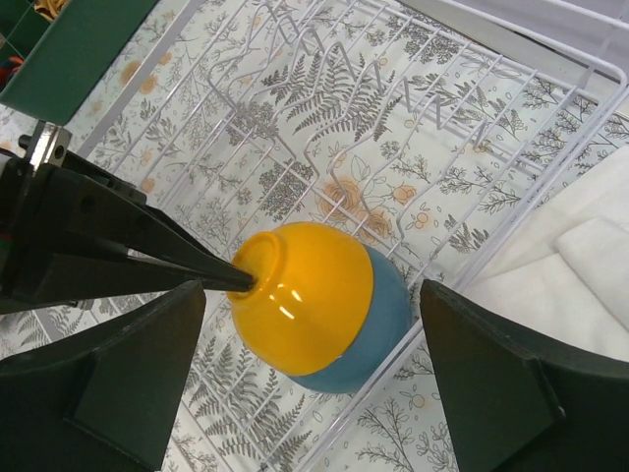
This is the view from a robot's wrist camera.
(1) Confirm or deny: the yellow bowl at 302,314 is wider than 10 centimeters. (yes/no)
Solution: No
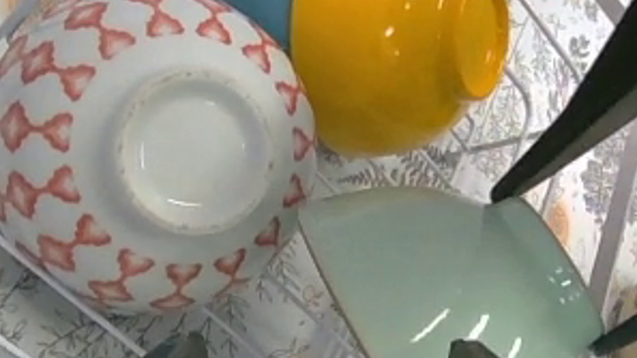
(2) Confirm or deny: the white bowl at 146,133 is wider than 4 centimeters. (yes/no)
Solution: Yes
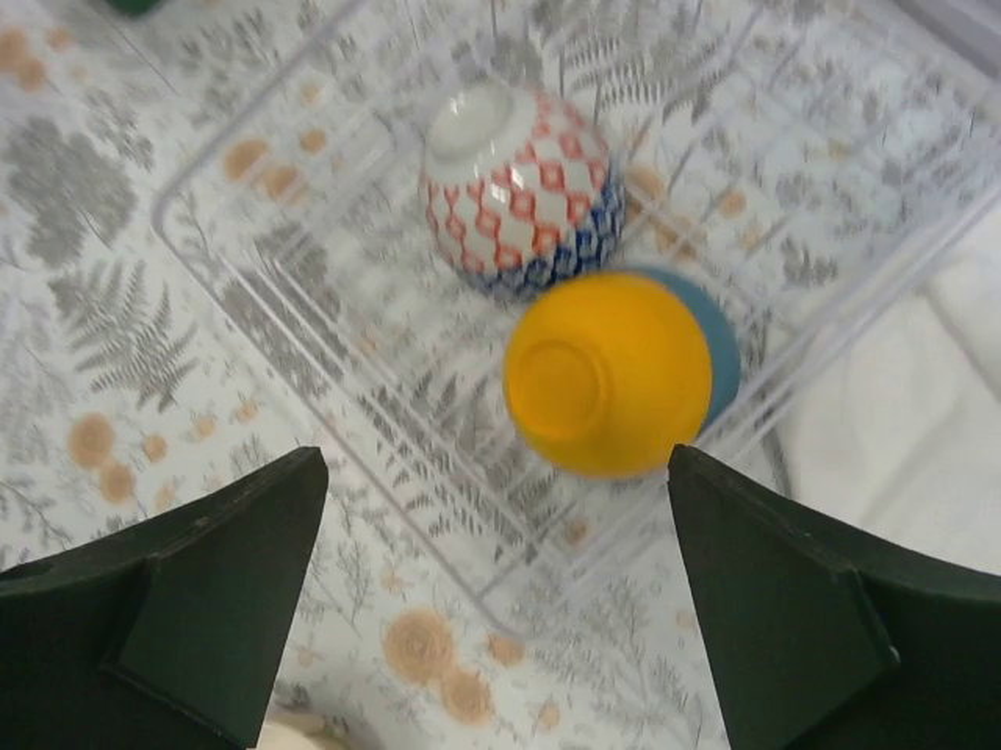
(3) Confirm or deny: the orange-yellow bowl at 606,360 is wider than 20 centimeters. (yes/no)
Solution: No
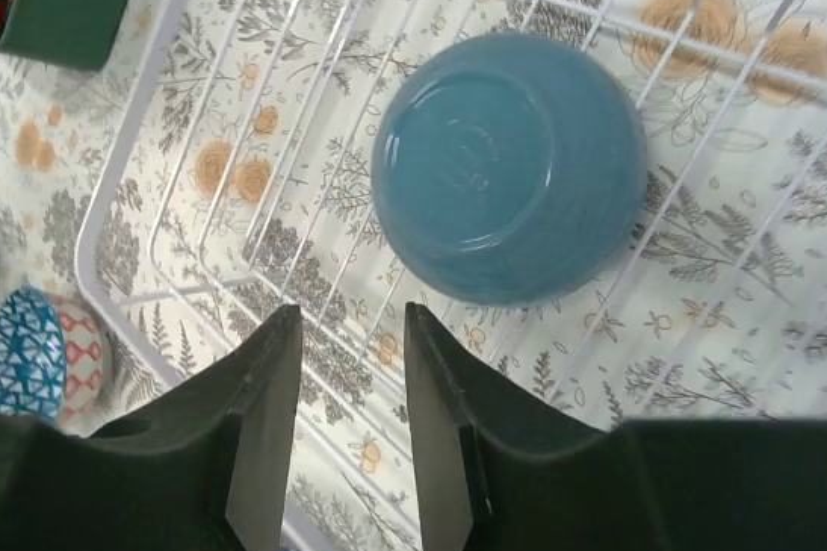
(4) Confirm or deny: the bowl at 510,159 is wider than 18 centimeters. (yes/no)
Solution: No
